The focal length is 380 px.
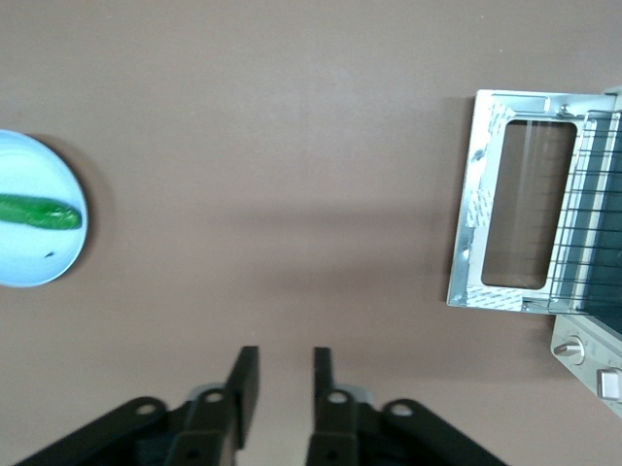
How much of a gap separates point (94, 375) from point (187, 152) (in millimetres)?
407

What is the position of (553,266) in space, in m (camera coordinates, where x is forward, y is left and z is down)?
(0.527, -0.338, 0.047)

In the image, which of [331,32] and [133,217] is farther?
[133,217]

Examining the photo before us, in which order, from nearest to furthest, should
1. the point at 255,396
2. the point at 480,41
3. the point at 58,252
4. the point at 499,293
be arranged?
the point at 255,396 < the point at 480,41 < the point at 499,293 < the point at 58,252

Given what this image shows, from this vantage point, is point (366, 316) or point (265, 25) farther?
point (366, 316)

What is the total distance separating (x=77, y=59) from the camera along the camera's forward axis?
0.510m

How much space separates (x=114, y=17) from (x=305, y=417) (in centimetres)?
65.8

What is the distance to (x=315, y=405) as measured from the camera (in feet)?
0.415

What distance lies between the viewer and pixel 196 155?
1.743 ft

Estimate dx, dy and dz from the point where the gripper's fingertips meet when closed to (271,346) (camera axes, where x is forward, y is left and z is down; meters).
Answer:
(0.436, 0.059, 0.125)

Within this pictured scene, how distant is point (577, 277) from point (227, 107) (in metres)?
0.534

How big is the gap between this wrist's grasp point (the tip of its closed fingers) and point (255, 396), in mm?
29

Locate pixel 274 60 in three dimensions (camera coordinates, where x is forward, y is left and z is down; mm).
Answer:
(499, 55, -232)

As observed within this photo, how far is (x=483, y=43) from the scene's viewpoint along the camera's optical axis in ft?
1.588

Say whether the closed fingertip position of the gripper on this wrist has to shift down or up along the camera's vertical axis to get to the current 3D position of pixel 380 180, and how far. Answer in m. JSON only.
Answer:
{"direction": "up", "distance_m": 0.129}

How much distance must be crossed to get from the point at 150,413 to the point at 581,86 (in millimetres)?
607

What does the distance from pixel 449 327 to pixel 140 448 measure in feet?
1.794

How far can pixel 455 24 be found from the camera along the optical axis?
480 mm

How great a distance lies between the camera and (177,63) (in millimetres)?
505

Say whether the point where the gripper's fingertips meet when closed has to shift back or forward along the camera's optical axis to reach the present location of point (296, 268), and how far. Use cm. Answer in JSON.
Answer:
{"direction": "forward", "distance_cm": 40.6}

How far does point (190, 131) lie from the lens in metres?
0.524

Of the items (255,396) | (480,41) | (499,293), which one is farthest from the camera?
(499,293)

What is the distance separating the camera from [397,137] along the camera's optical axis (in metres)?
0.514

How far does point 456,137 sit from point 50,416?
801 millimetres

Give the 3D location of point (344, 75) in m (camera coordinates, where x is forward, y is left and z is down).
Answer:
(0.499, -0.039, -0.212)

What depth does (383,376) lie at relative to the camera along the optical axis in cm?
59.5
